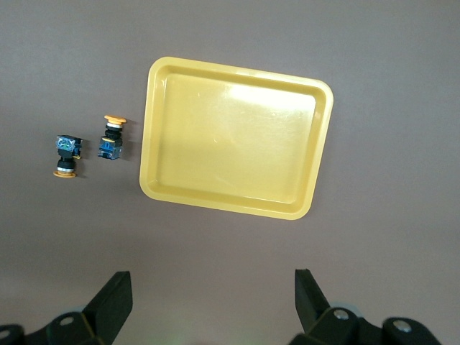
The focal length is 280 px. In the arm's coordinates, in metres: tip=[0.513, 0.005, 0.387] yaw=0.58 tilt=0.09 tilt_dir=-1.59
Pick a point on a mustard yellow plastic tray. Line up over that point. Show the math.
Mustard yellow plastic tray: at (235, 134)
Where the gripper would land: (234, 166)
Error right in the picture ≈ 0.002 m
Error up in the picture ≈ 0.061 m
Picture right, in the arm's axes = (cos(yaw), sin(yaw)) = (cos(0.58), sin(0.58)) = (0.836, 0.548)
Picture up, in the arm's axes = (-sin(yaw), cos(yaw)) = (-0.548, 0.836)
Move = error right × picture right + error up × picture up = 0.002 × (0.836, 0.548) + 0.061 × (-0.548, 0.836) = (-0.032, 0.052) m
New position = tip + move = (0.513, 0.005) + (-0.032, 0.052) = (0.481, 0.057) m
Length of the move = √((-0.032)² + 0.052²) = 0.061 m
Lined up already (within 0.02 m)? 0.061 ≥ 0.02, so no
